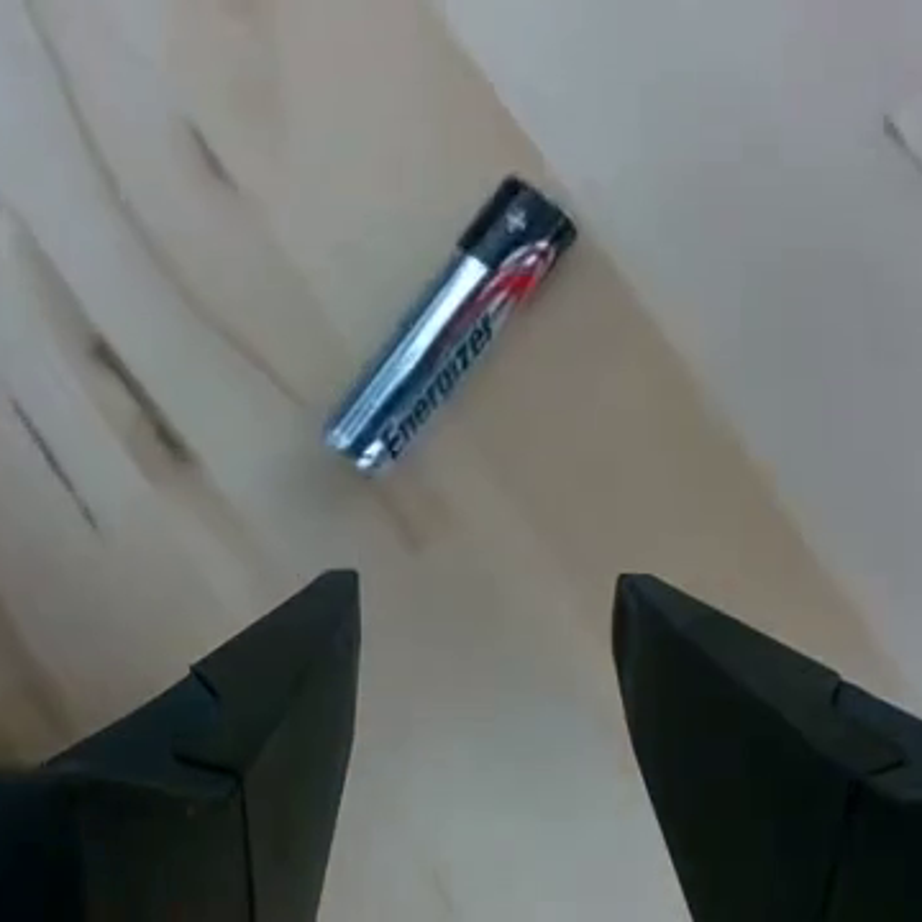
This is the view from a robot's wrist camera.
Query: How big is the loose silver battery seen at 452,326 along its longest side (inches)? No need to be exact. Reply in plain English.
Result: 2 inches or so.
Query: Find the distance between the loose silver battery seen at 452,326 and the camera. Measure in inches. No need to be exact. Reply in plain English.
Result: About 5 inches from the camera.
